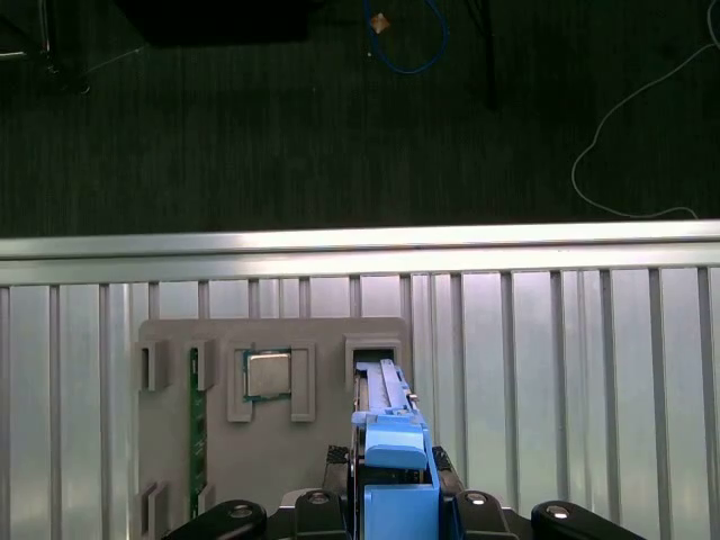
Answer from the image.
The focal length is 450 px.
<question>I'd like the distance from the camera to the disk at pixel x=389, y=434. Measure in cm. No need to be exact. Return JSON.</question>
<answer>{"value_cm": 14}</answer>
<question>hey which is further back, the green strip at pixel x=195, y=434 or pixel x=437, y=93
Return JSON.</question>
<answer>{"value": "pixel x=437, y=93"}</answer>
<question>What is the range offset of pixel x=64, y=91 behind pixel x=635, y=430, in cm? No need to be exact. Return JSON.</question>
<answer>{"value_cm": 82}</answer>
